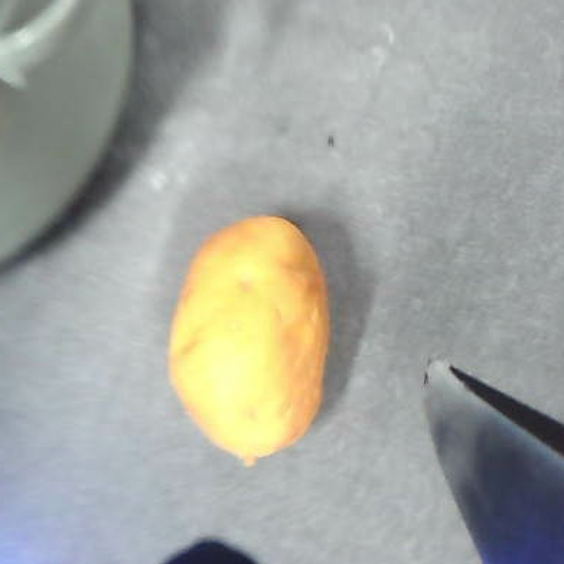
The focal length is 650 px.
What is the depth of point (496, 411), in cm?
10.6
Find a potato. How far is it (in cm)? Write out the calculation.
Position in the image: (250, 335)
Endpoints: (235, 456), (264, 215)
Span in pixels = √((264 − 235)² + (456 − 215)²) = 243 px
Actual span ≈ 9.4 cm
Distance = focal length × actual span ÷ span in pixels = 650 × 9.4 ÷ 243 = 25.1 cm
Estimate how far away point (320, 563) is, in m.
0.264
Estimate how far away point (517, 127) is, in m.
0.279
